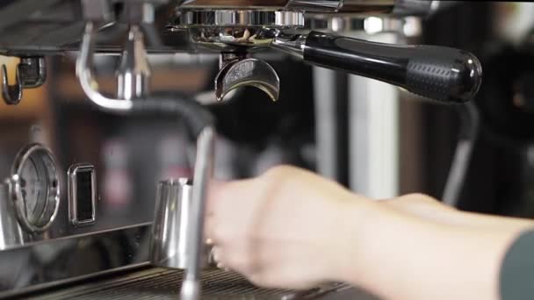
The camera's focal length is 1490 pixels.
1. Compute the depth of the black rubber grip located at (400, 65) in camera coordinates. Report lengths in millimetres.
988
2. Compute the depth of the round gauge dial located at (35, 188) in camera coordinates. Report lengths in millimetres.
1062
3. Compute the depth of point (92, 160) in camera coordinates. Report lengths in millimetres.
1126
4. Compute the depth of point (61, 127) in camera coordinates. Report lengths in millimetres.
1105
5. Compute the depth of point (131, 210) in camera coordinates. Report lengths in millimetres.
1167
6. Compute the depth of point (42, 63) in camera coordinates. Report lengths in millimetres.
1075
